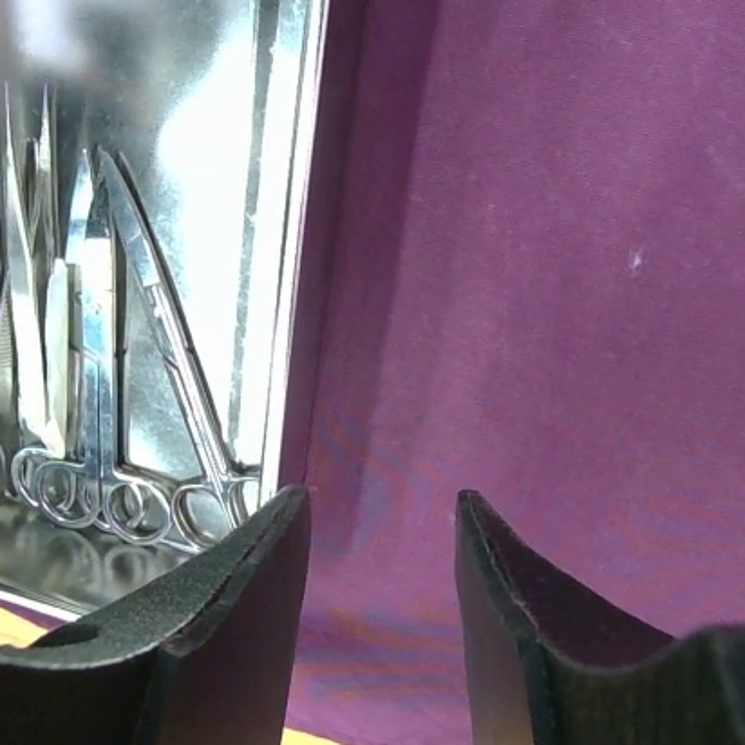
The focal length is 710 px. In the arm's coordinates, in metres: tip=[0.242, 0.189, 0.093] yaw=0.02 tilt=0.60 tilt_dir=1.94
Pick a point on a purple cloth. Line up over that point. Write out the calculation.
Purple cloth: pixel (662, 292)
Spot straight below the gripper: (444, 405)
Gap right in the image ~ 0.061 m
Gap up in the image ~ 0.038 m
Image right, in the arm's axes = (cos(yaw), sin(yaw)) = (cos(0.02), sin(0.02)) = (1.000, 0.020)
Image up, in the arm's axes = (-sin(yaw), cos(yaw)) = (-0.020, 1.000)
Move = gap right * image right + gap up * image up = 0.061 * (1.000, 0.020) + 0.038 * (-0.020, 1.000) = (0.060, 0.039) m
New position = tip + move = (0.242, 0.189) + (0.060, 0.039) = (0.302, 0.228) m
Distance to move = sqrt(0.060**2 + 0.039**2) = 0.072 m
Lined up before the move (within 0.02 m)? 0.072 >= 0.02, so no
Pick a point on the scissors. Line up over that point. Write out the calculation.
Scissors: pixel (225, 478)
Spot straight below the gripper: (444, 405)
Gap right in the image ~ -0.077 m
Gap up in the image ~ -0.031 m
Image right, in the arm's axes = (cos(yaw), sin(yaw)) = (cos(0.02), sin(0.02)) = (1.000, 0.020)
Image up, in the arm's axes = (-sin(yaw), cos(yaw)) = (-0.020, 1.000)
Move = gap right * image right + gap up * image up = -0.077 * (1.000, 0.020) + (-0.031) * (-0.020, 1.000) = (-0.076, -0.033) m
New position = tip + move = (0.242, 0.189) + (-0.076, -0.033) = (0.166, 0.156) m
Distance to move = sqrt((-0.076)**2 + (-0.033)**2) = 0.083 m
Lined up before the move (within 0.02 m)? 0.083 >= 0.02, so no
